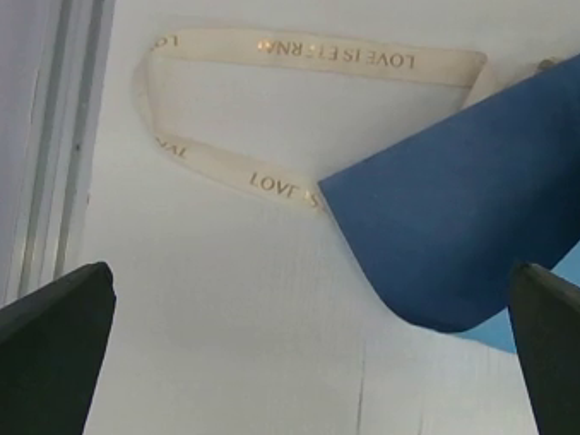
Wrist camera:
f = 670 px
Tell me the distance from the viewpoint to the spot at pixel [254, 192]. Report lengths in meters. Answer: 0.467 m
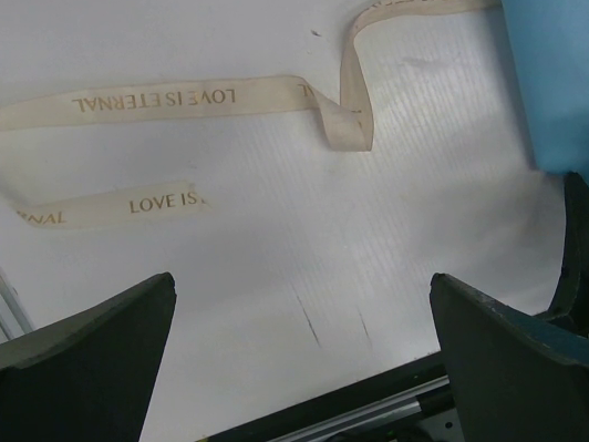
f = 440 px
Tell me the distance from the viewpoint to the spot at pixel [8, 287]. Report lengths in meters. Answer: 0.354 m
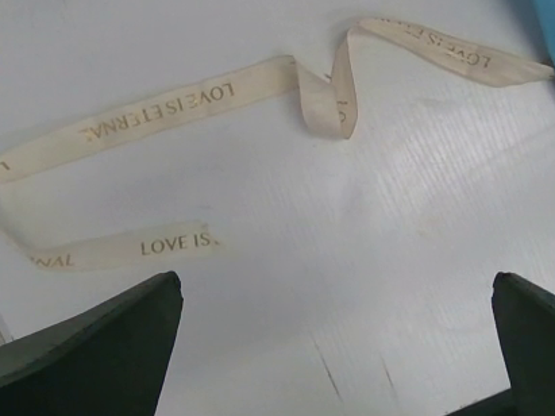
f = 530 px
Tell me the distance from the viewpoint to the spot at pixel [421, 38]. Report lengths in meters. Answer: 0.391 m
